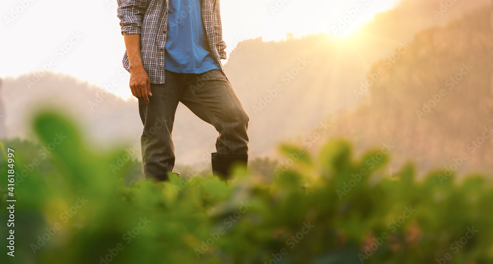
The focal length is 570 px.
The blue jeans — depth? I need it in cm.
about 270cm
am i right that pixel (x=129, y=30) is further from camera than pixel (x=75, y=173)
yes
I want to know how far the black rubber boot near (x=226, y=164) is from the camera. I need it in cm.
about 263cm
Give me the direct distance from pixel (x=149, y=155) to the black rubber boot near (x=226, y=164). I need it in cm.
about 36cm
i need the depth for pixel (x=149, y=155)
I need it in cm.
about 263cm
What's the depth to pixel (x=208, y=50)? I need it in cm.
about 285cm
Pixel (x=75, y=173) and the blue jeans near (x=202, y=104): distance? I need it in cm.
about 164cm
